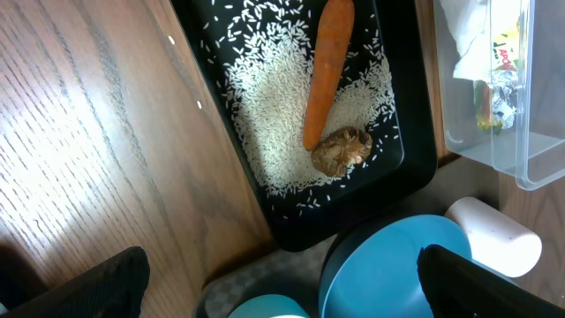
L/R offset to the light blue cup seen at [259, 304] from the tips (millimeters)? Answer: Left by 26 millimeters
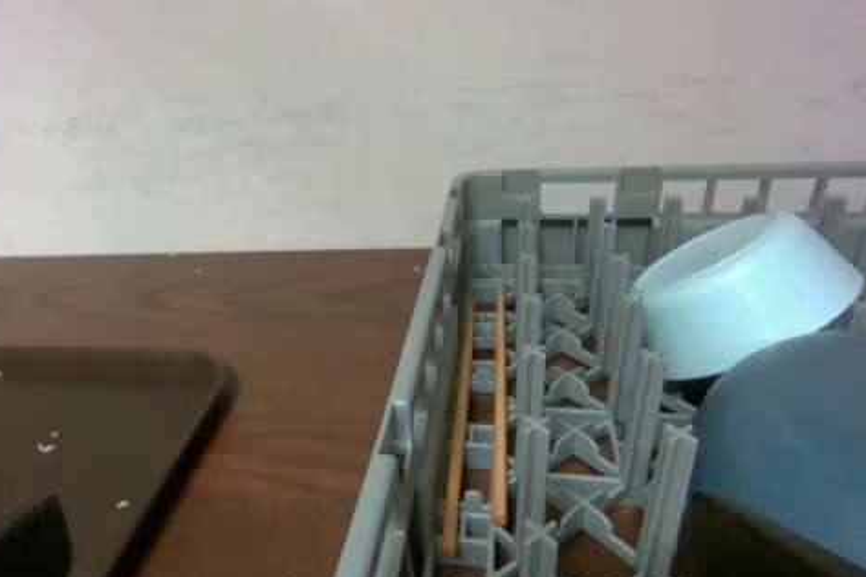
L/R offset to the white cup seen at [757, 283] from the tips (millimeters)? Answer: Right by 185 millimeters
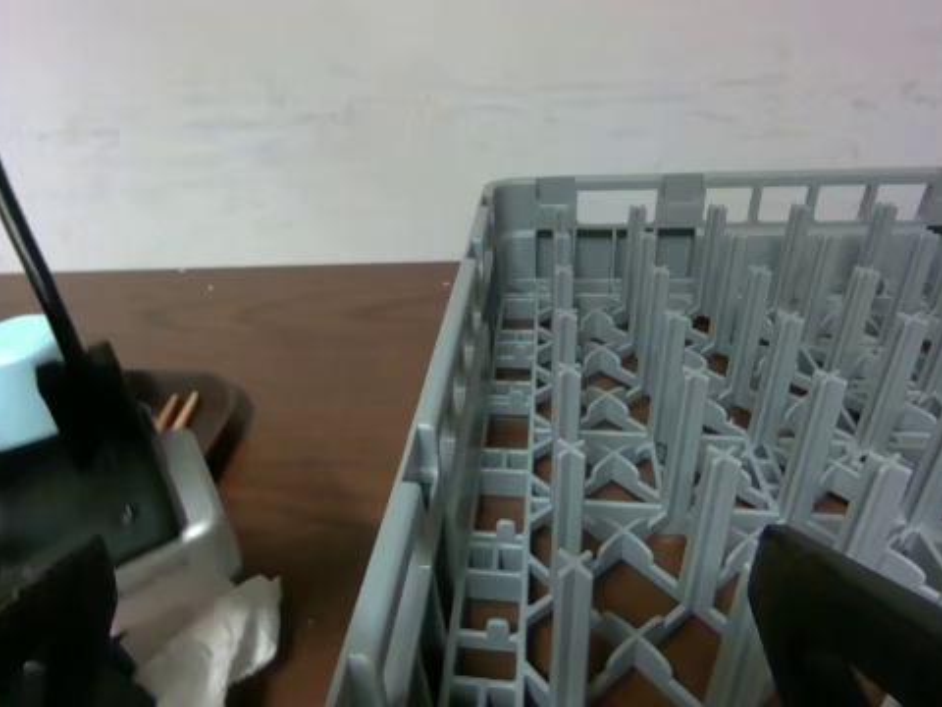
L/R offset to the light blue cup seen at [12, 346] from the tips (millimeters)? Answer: Left by 227 millimeters
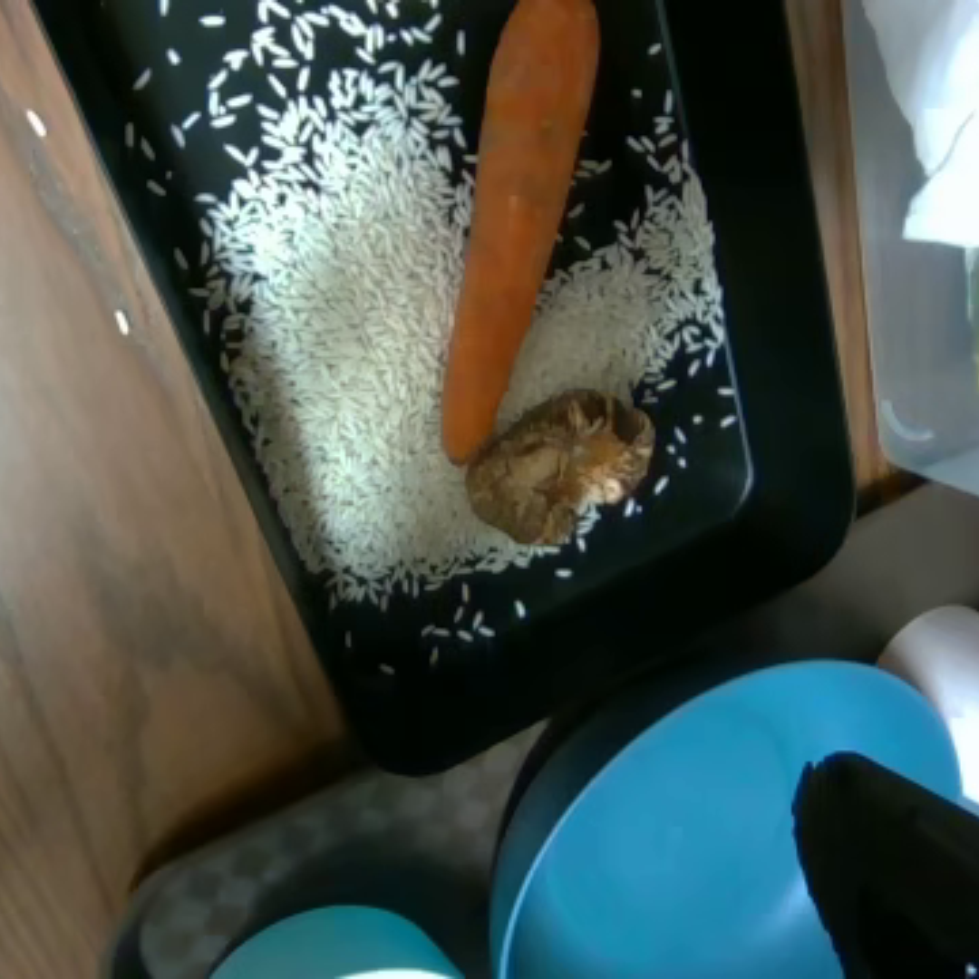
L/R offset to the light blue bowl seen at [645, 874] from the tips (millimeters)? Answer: Right by 110 millimeters
